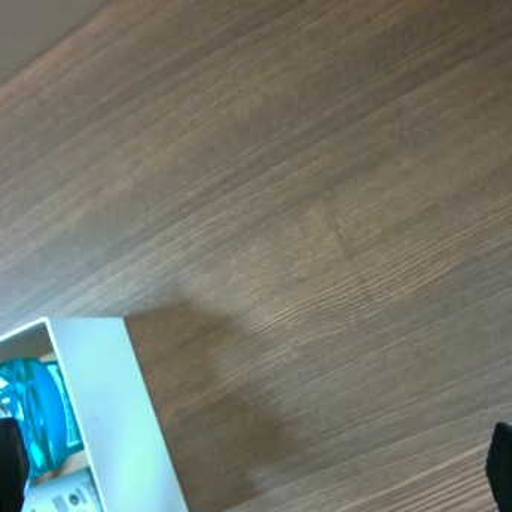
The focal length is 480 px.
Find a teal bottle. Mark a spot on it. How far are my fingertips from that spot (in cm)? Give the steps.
Where the fingertips would meet: pixel (268, 443), depth: about 9.5 cm
Teal bottle: pixel (21, 384), depth: about 30.3 cm
Ahead = object depth - fingertip depth = 30.3 - 9.5 = 20.8 cm
Right of the fingertips: about -15.6 cm
Down from the fingertips: about 4.0 cm
Distance = sqrt(ahead^2 + right^2 + down^2) = sqrt(20.8^2 + (-15.6)^2 + 4.0^2) = 26.3 cm
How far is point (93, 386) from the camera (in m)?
0.345
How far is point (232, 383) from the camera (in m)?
0.401
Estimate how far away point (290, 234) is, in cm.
40.3
